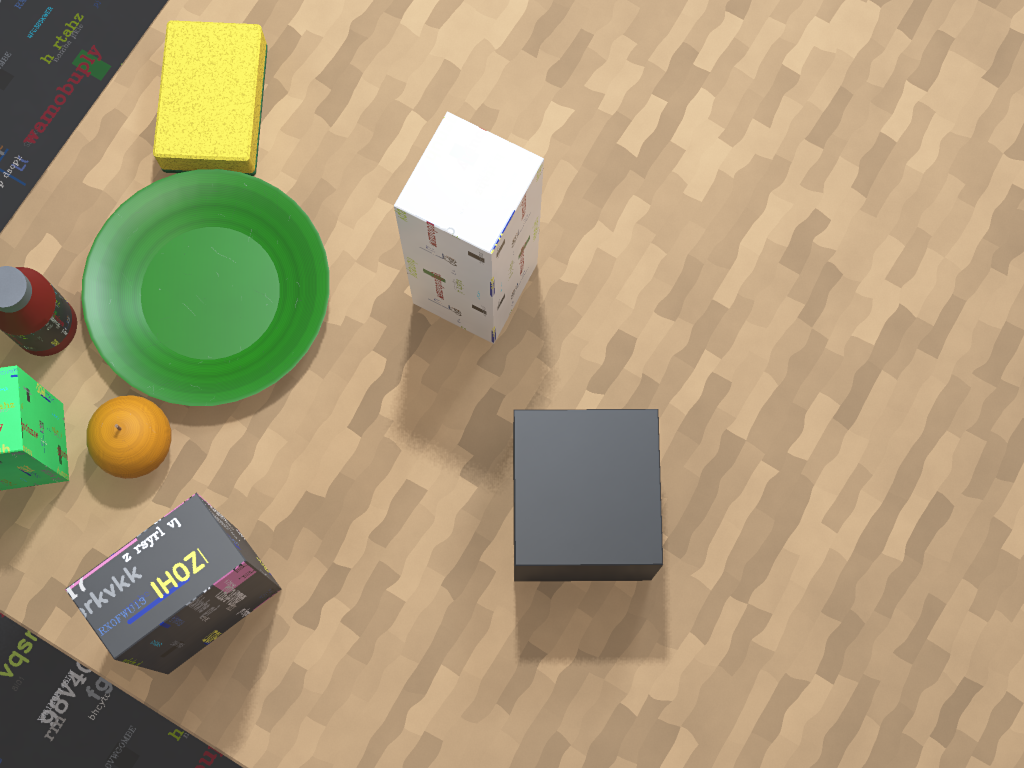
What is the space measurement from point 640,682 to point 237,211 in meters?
0.464

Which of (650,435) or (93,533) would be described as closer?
(650,435)

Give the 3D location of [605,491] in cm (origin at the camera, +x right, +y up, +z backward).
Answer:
(6.3, -7.3, -105.9)

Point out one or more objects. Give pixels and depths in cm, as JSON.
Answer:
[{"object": "bottle", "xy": [34, 312], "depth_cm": 110.4}, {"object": "sponge", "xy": [210, 97], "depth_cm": 118.8}]

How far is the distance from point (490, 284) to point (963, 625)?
42.7 centimetres

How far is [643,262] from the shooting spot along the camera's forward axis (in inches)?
47.03

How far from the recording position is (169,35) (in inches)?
47.24

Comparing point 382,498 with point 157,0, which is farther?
point 157,0

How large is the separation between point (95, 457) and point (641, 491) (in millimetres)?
389

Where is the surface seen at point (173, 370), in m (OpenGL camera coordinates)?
(-0.252, 0.010, -1.162)

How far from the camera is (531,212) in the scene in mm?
1045

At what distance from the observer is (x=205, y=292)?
1.183 m

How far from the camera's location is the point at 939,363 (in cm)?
117.6

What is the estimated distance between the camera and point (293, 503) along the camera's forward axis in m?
1.149

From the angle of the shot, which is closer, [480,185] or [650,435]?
[480,185]

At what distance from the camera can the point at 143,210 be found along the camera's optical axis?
1.185 metres

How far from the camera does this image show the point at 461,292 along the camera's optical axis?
1.089 meters

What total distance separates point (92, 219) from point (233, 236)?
111mm
